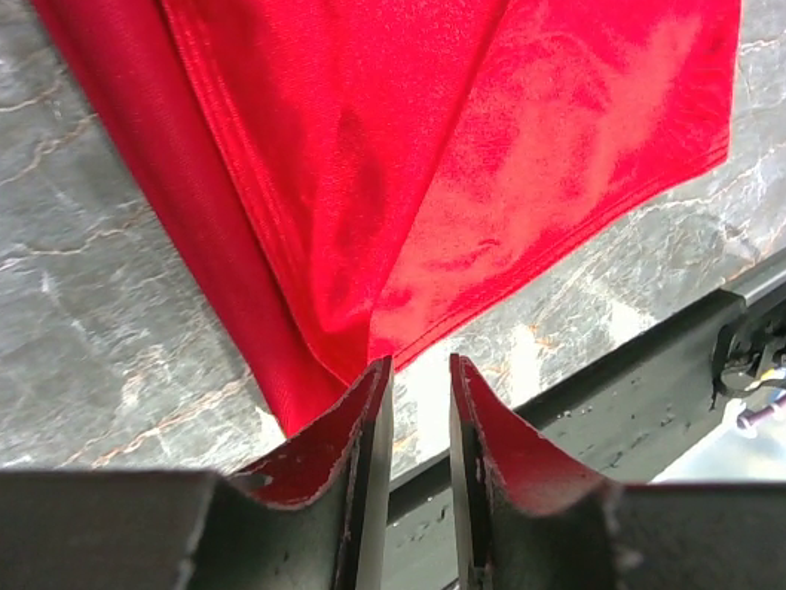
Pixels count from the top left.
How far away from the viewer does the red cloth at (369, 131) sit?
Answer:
around 16.0cm
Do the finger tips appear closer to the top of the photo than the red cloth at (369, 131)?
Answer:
no
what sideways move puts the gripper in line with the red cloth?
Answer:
left: 1.4cm
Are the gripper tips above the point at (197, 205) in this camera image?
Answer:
no
